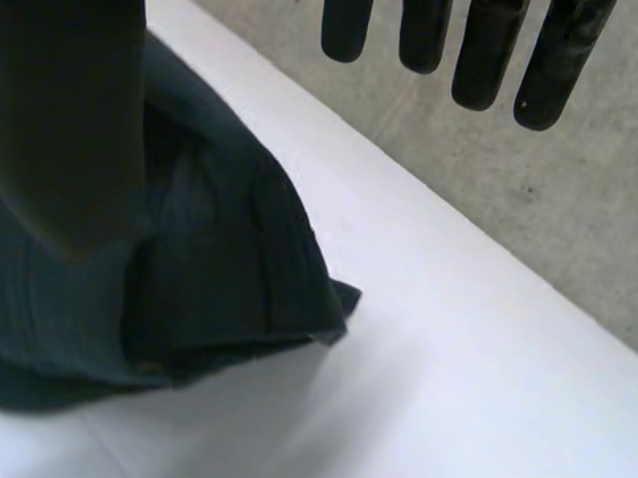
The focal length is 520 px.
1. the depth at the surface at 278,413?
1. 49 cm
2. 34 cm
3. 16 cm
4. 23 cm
2
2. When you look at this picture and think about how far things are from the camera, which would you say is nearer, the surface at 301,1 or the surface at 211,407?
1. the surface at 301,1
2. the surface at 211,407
2
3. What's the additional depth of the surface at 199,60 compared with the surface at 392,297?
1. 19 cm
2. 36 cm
1
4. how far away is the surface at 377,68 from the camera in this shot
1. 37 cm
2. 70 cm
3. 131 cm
2
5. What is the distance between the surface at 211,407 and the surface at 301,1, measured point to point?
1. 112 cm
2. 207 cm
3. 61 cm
3
